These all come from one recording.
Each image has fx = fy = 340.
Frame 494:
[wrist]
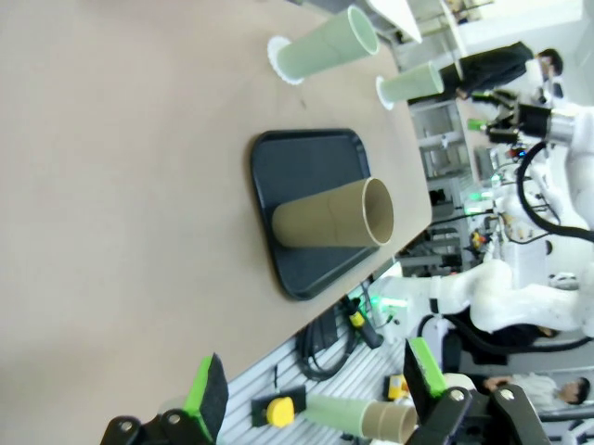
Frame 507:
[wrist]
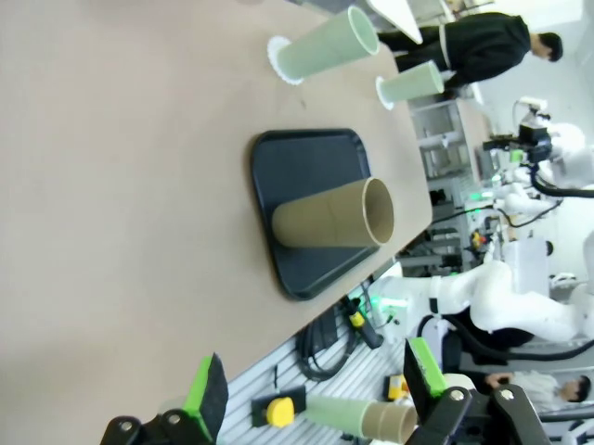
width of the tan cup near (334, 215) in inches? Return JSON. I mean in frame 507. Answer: {"value_in": 2.9}
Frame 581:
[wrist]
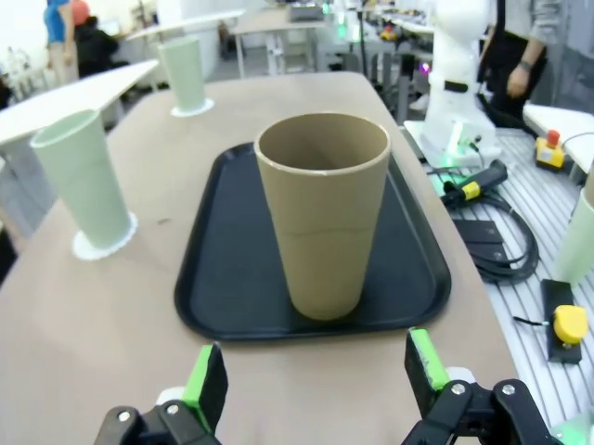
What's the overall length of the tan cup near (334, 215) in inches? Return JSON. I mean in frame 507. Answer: {"value_in": 6.6}
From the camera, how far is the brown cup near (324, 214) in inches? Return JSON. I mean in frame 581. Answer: {"value_in": 7.7}
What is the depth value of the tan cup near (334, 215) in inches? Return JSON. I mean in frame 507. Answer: {"value_in": 15.9}
